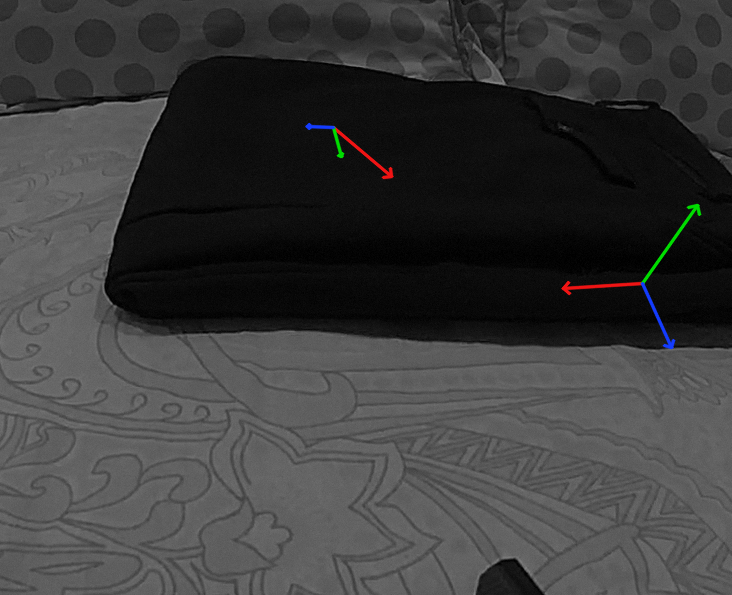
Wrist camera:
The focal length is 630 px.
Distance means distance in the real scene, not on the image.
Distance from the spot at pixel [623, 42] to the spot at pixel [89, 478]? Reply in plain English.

52 centimetres

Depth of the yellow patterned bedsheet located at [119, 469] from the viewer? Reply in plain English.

About 14 centimetres.

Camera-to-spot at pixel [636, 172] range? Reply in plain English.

Roughly 31 centimetres.

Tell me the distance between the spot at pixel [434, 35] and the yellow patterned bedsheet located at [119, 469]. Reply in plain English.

43 centimetres

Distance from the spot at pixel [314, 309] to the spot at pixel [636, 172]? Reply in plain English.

I get 22 centimetres.

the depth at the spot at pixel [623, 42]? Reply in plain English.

Roughly 47 centimetres.

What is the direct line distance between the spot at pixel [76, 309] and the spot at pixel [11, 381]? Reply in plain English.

Just about 4 centimetres.

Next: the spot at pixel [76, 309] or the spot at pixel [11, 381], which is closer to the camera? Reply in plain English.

The spot at pixel [11, 381] is nearer the lens.

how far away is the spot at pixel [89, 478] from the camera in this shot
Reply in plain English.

13 centimetres from the camera.

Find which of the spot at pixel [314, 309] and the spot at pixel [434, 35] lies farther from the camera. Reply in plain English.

The spot at pixel [434, 35] is farther.

